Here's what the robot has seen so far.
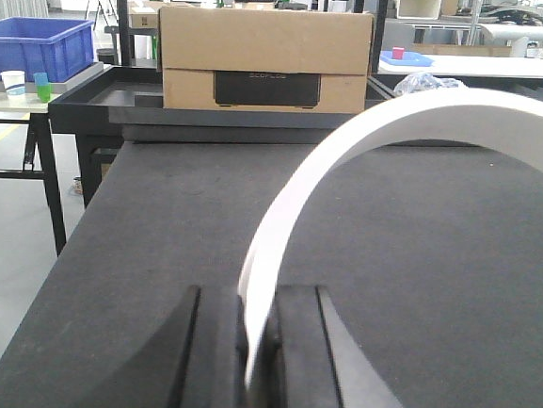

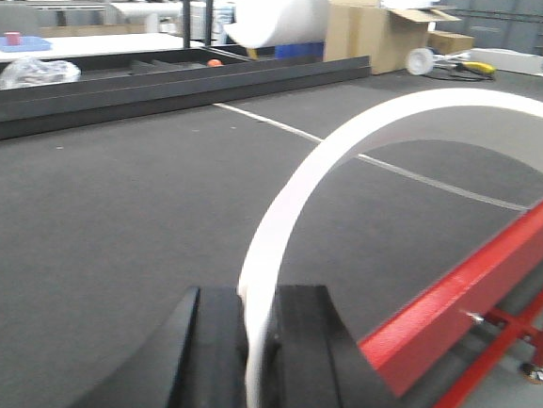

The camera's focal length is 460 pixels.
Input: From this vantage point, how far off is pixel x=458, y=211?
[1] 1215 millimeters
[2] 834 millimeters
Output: [2]
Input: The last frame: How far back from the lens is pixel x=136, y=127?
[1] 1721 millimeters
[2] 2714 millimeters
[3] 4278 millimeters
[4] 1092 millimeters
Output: [4]
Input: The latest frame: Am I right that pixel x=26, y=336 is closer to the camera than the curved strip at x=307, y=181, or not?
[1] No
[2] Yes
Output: [1]
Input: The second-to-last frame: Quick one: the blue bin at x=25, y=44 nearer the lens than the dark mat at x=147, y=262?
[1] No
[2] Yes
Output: [1]
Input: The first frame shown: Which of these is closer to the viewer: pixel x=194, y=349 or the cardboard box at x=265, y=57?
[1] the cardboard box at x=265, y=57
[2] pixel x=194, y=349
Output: [2]
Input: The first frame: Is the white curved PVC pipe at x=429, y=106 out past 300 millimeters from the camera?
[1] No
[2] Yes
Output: [1]
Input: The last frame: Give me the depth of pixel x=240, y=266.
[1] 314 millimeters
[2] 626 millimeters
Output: [2]
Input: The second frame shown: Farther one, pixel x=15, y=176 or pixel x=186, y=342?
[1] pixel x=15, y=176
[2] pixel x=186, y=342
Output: [1]
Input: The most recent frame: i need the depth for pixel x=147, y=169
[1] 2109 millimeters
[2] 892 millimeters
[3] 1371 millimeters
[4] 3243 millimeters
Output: [2]
